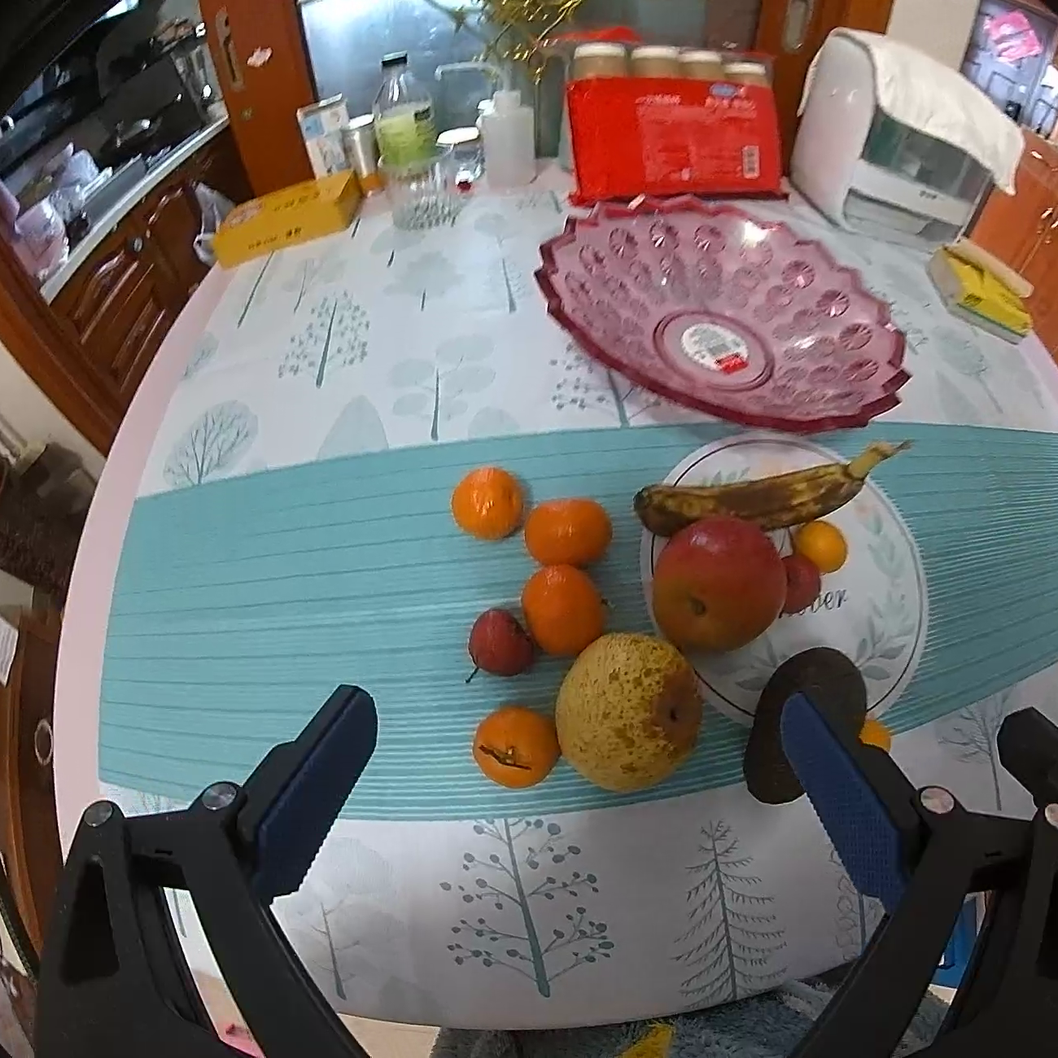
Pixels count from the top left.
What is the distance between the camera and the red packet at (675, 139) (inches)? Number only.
15.8
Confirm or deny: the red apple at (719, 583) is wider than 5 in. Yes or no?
No.
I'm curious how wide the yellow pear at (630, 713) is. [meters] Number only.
0.068
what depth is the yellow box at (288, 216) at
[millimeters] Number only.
415
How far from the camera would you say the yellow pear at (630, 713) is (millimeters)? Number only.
194
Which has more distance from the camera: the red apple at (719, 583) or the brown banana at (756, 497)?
brown banana
